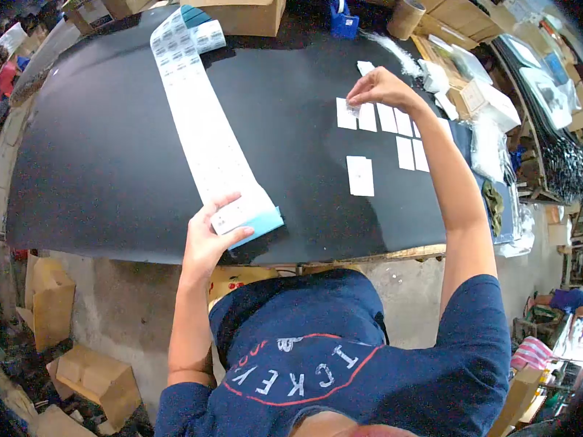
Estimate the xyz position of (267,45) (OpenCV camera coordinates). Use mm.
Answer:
(-53, -413, 412)

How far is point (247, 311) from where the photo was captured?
396 mm

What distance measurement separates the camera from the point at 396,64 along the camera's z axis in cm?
43.7

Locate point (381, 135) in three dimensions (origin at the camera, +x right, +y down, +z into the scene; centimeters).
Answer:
(18.6, -16.9, 41.1)

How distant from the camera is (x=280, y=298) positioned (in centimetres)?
40.7

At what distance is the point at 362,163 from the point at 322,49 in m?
0.309

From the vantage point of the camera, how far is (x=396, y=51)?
431 millimetres

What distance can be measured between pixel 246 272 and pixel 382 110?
45.1 cm

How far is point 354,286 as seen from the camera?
1.468 ft

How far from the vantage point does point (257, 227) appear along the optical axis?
334 mm

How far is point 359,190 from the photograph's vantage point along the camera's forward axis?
387mm

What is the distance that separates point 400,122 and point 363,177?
17.7cm

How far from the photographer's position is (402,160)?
16.03 inches

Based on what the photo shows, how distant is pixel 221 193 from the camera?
13.31 inches

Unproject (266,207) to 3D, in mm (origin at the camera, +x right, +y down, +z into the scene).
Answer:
(-39, -16, 343)
